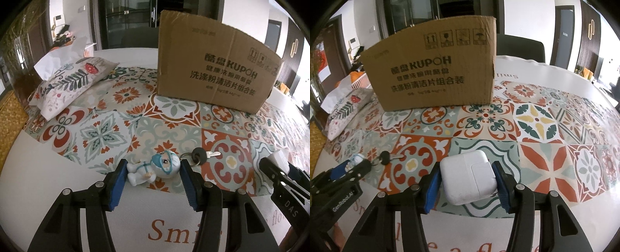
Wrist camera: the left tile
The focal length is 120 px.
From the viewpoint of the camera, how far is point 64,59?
0.548 feet

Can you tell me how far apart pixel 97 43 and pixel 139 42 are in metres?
1.187

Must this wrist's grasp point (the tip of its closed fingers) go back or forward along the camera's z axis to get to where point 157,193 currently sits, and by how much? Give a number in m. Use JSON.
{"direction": "back", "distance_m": 0.018}

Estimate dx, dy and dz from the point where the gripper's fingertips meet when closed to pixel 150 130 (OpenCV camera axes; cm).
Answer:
(-0.4, -3.6, 3.4)

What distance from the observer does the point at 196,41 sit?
119mm

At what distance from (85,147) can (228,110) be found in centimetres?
25.7

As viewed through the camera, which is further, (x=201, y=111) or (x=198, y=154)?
(x=201, y=111)

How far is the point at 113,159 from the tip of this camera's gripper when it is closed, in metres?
0.048

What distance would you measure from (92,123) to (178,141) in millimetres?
131

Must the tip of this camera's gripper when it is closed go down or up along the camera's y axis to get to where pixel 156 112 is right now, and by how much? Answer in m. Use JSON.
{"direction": "up", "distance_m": 0.066}

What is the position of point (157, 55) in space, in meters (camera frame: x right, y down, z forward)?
(0.015, -0.294, 0.393)

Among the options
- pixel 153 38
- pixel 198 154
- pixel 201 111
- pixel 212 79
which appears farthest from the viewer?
pixel 153 38

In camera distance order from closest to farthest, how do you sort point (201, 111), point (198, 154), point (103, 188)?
point (103, 188)
point (198, 154)
point (201, 111)

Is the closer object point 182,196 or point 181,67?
point 182,196

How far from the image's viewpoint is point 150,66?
0.309m

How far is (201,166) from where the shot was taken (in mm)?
132

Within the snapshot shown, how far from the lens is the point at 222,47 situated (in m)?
0.115

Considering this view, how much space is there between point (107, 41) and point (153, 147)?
177.3 centimetres

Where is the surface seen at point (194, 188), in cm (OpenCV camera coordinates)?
(2.7, 3.8, 7.0)

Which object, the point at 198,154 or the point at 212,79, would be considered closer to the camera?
the point at 198,154

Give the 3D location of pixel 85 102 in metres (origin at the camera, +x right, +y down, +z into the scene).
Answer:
(-0.136, -0.059, 0.205)

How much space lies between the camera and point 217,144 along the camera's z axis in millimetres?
152

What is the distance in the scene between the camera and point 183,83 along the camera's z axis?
0.179 metres

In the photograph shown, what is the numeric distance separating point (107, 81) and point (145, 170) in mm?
240

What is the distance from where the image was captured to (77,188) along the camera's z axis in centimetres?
10.8

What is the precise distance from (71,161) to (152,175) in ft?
0.370

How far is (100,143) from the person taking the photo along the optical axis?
0.149 meters
